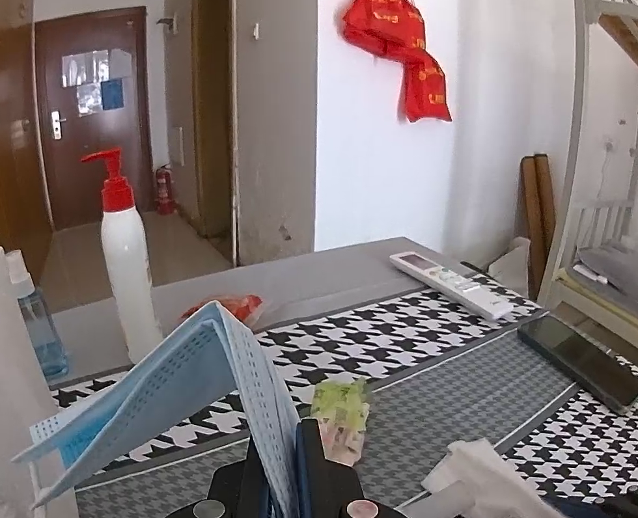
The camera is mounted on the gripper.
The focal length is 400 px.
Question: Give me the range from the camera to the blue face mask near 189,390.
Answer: Roughly 11.3 cm

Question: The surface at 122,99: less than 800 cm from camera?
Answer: Yes

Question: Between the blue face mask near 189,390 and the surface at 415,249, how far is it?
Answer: Roughly 56.8 cm

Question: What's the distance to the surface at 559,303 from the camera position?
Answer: Roughly 130.1 cm

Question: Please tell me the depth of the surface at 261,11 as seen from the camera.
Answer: Roughly 150.9 cm

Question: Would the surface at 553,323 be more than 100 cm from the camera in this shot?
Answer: No

